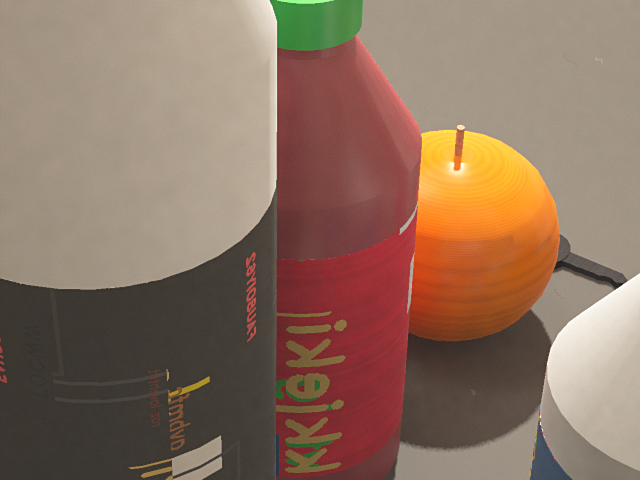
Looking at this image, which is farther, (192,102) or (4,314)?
(4,314)

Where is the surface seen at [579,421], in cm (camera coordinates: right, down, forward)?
(5.8, 4.0, 33.6)

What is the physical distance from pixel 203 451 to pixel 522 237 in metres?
0.172

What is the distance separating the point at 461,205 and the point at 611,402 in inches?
5.71

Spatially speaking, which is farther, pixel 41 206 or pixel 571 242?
pixel 571 242

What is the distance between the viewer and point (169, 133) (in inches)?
10.90

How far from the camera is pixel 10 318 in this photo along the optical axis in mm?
301

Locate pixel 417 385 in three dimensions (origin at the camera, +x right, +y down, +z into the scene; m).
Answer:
(0.032, 0.047, 0.491)

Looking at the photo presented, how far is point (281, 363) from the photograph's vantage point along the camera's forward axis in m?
0.411

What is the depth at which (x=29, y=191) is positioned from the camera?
0.280m

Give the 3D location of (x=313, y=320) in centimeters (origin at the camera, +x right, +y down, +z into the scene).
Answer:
(-0.2, 2.1, 40.1)

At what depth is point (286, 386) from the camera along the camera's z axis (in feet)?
1.365

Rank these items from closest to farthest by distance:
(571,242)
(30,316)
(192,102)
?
(192,102) < (30,316) < (571,242)

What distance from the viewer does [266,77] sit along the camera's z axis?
295 mm

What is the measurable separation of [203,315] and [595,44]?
15.61 inches

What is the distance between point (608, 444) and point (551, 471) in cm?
2.5

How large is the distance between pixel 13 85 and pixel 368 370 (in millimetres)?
178

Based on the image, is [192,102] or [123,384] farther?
[123,384]

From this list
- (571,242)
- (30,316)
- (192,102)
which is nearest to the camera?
(192,102)

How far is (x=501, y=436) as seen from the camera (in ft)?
1.554

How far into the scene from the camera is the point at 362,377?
42.1 cm

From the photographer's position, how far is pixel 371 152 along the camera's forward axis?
38.3 cm
